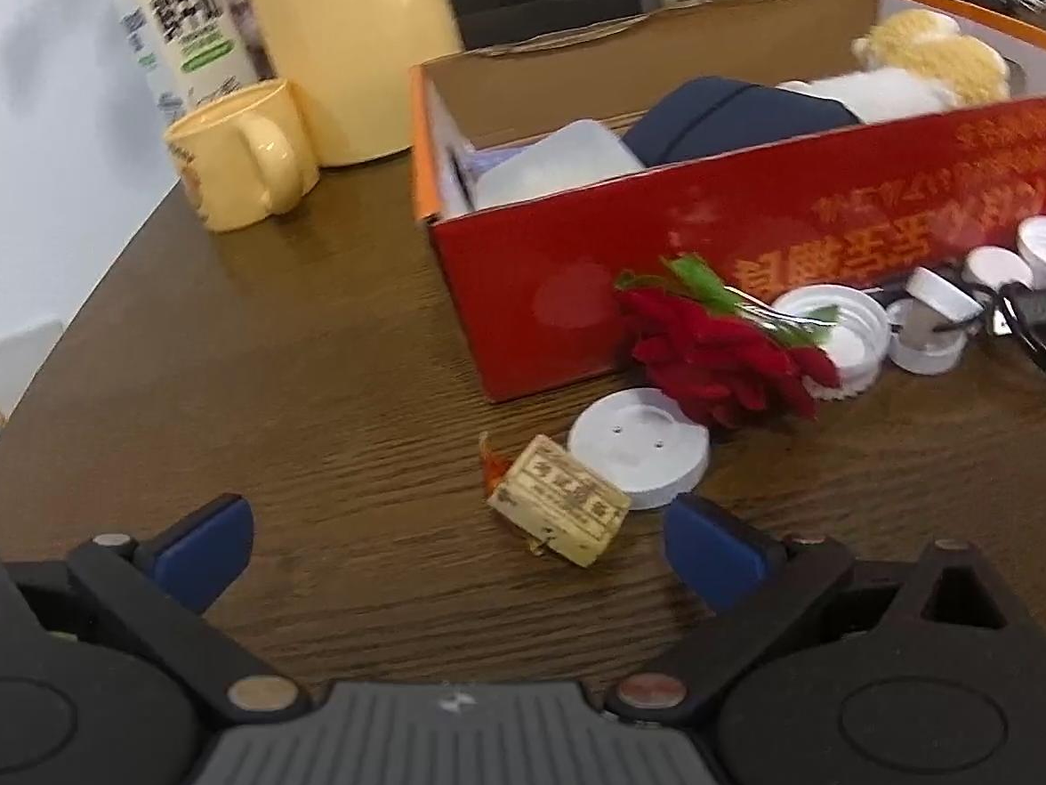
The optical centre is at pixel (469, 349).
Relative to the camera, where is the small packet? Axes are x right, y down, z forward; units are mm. (25, 41, 163)
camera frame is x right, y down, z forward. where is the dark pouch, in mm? (116, -91, 248)
